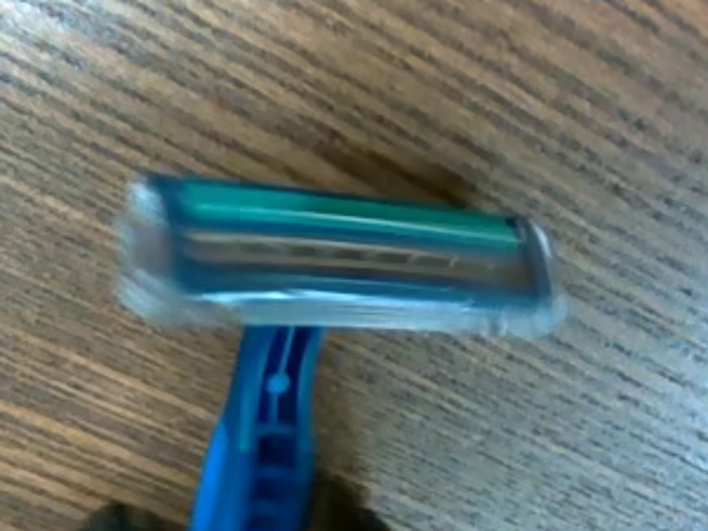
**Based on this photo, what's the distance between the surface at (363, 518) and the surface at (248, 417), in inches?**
0.8in

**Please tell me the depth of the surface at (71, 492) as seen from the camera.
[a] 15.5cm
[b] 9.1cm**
[b]

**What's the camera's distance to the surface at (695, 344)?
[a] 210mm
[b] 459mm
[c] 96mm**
[c]

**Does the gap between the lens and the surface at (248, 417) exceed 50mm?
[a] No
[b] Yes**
[b]

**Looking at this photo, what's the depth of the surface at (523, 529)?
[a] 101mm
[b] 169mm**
[a]

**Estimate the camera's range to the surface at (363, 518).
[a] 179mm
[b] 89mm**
[b]

